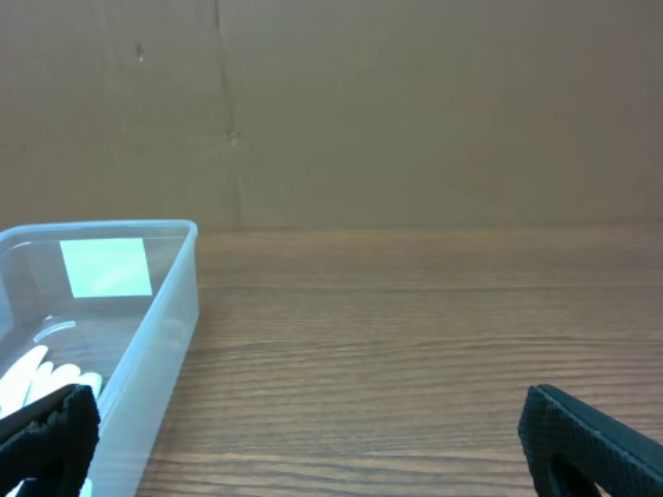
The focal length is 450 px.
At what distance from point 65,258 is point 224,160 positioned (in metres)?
0.24

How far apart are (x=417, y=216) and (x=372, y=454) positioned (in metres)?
0.39

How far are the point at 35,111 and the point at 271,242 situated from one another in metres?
0.35

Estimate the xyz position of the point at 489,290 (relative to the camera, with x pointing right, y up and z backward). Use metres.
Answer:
(0.164, -0.044, -0.479)

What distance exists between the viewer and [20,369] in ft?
1.18

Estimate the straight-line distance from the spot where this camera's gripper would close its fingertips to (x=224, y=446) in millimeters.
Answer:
245

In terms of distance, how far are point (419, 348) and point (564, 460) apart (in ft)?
1.05

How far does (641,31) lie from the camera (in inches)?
20.77

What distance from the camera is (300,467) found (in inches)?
11.50

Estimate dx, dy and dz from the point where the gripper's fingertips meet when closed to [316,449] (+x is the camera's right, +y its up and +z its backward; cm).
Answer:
(-0.4, -10.3, -21.1)

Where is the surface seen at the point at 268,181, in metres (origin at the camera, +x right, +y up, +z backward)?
(-0.086, 0.091, -0.605)

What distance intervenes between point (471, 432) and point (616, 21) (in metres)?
0.49

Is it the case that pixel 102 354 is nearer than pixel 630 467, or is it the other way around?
pixel 630 467

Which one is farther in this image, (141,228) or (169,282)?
(141,228)

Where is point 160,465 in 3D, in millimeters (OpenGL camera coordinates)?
(-114, -146, -293)

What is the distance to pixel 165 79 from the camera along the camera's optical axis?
540 millimetres

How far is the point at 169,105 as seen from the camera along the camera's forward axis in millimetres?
555

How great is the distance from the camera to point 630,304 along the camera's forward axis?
1.480 ft

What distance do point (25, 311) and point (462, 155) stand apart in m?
0.54

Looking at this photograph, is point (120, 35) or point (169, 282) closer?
point (169, 282)

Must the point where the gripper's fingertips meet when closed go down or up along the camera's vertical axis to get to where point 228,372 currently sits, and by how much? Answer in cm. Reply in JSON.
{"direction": "down", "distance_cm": 7.0}

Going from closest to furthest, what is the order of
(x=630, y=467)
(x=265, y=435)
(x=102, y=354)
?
(x=630, y=467) < (x=265, y=435) < (x=102, y=354)

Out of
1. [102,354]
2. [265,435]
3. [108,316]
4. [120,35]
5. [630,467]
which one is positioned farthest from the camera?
[120,35]

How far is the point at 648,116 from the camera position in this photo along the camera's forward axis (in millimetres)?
571

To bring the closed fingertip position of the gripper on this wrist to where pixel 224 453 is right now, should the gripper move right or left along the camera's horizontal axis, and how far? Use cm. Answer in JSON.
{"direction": "left", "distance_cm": 6.7}

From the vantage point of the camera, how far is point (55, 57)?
523 mm

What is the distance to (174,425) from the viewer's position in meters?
0.32
